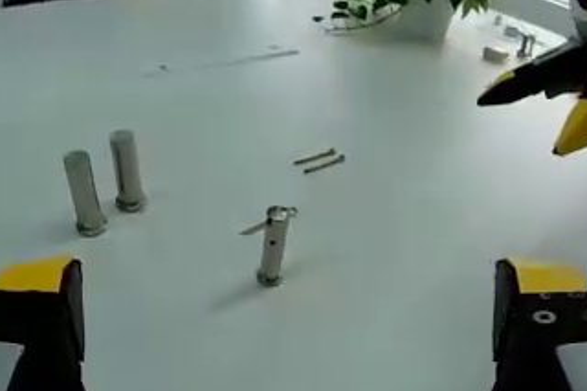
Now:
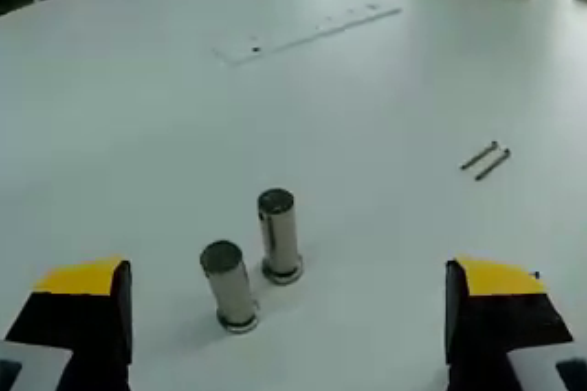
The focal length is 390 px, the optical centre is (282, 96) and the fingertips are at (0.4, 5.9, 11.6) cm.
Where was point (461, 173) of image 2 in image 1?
[293, 167]
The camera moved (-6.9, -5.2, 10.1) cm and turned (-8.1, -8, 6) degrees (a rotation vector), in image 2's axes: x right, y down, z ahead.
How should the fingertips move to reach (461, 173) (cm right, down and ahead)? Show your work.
Same point in image 1: (293, 167)
Lens distortion: too large to triangulate
Estimated depth ≈ 28.4 cm
Right of the camera ≈ 14.3 cm
Down from the camera ≈ 6.1 cm
From the fingertips = (right, down, depth) − fingertips = (14.3, 6.1, 28.4) − (0.4, 5.9, 11.6) = (13.9, 0.2, 16.8) cm
Between the fingers? no
